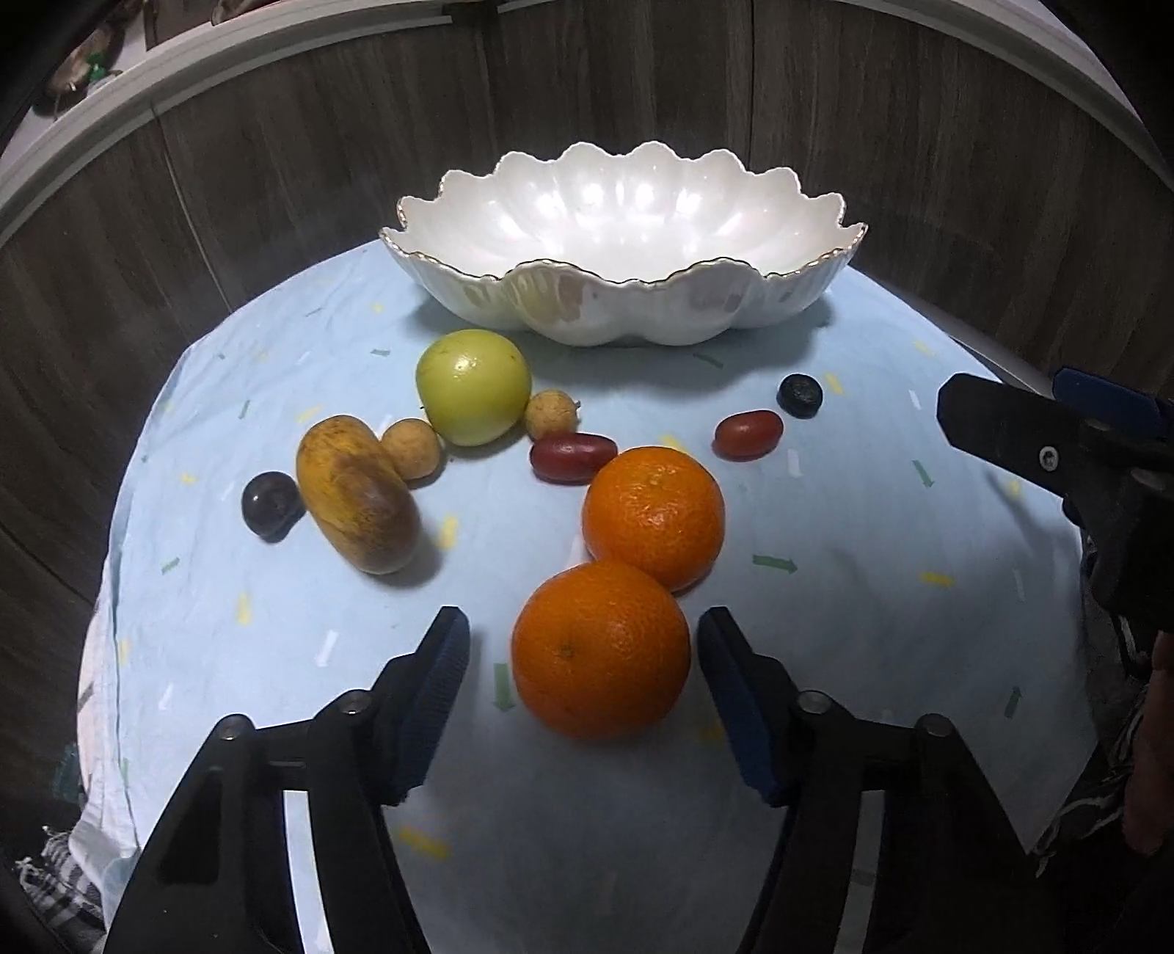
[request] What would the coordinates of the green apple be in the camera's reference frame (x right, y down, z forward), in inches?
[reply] (-1.7, -1.8, 6.4)
